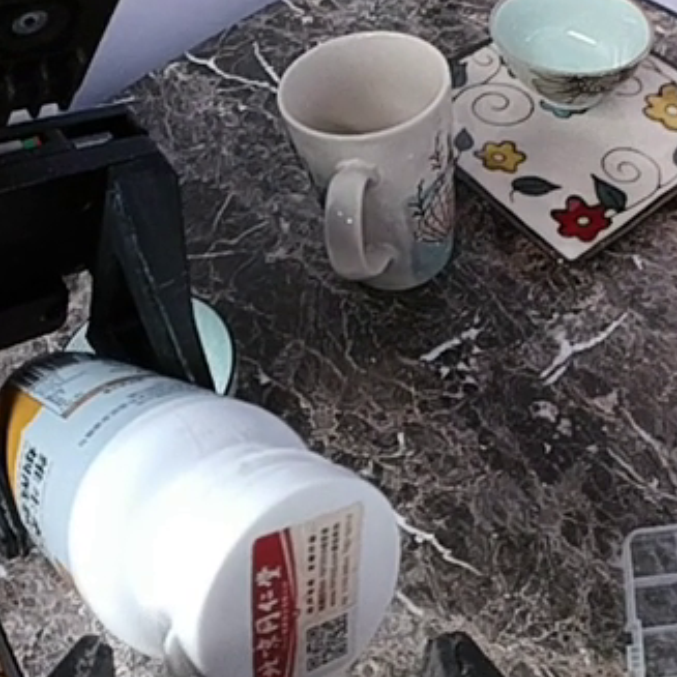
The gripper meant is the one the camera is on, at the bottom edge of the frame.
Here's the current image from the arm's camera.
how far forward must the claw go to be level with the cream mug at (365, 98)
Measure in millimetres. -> 354
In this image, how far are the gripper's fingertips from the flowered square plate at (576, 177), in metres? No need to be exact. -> 0.43
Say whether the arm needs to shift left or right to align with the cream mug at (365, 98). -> right
